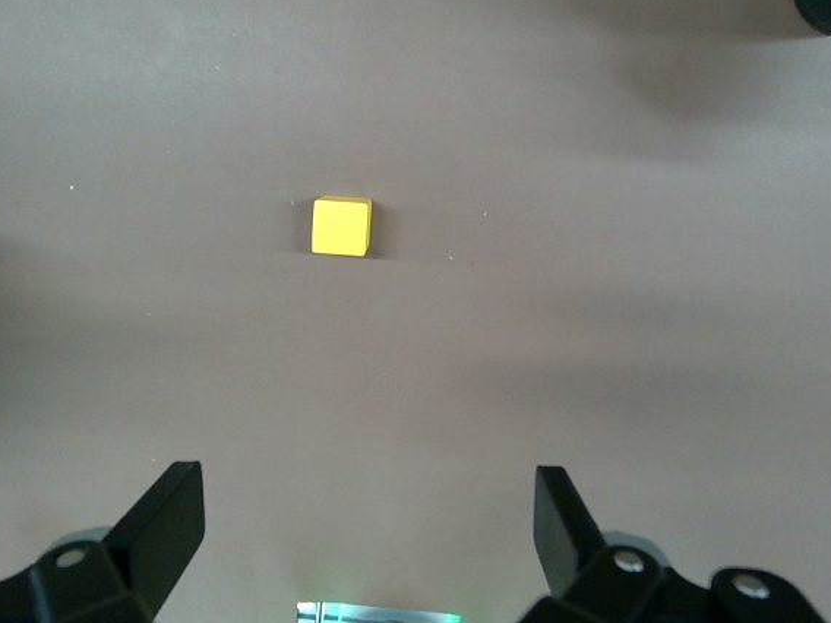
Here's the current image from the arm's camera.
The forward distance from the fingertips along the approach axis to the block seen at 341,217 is 36 centimeters.
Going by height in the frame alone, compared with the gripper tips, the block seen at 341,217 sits higher.
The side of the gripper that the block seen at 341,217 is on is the left.
